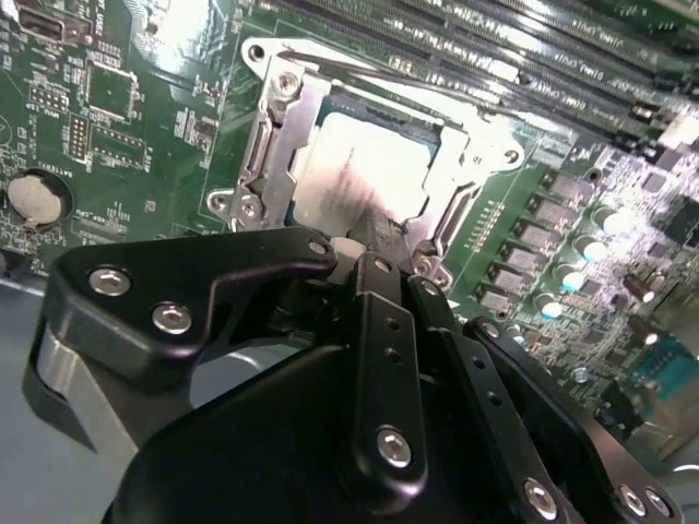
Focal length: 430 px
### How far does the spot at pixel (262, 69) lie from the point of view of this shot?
About 14.4 cm

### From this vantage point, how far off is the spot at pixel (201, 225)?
About 17.3 cm

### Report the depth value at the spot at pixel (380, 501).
About 5.8 cm

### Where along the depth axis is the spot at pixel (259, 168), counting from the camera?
About 15.5 cm

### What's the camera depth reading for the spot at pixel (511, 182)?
About 16.1 cm

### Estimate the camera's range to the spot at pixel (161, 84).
About 14.9 cm

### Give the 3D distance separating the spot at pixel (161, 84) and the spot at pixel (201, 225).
About 5.3 cm

